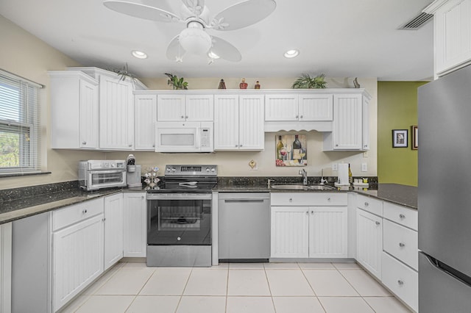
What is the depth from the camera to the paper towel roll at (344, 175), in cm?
306.6
